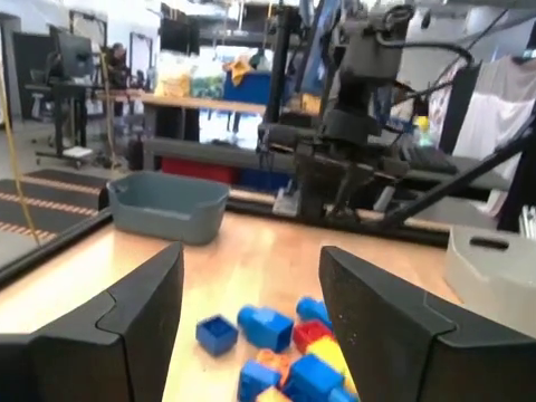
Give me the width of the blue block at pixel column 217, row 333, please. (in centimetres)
3.9

